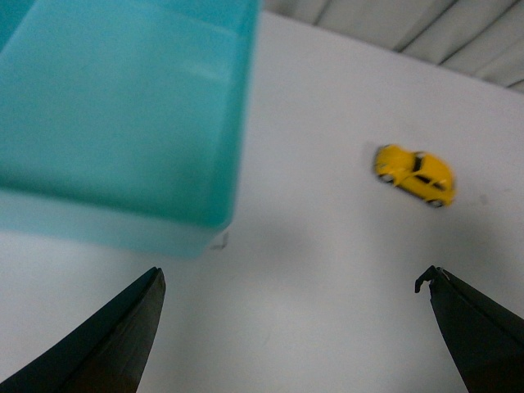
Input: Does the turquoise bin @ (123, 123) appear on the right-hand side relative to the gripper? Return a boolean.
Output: False
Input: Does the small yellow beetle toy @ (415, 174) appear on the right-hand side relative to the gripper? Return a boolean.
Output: True
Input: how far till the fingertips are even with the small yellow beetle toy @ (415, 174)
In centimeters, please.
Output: ~26.1cm
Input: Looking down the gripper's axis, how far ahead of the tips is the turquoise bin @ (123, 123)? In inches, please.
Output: ~9.7in
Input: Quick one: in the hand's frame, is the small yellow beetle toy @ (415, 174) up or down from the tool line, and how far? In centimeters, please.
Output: Down 9.1cm
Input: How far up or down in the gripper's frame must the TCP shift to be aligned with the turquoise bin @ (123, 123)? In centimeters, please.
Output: Down 2.7cm
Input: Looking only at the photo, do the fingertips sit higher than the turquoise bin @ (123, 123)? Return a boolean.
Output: False
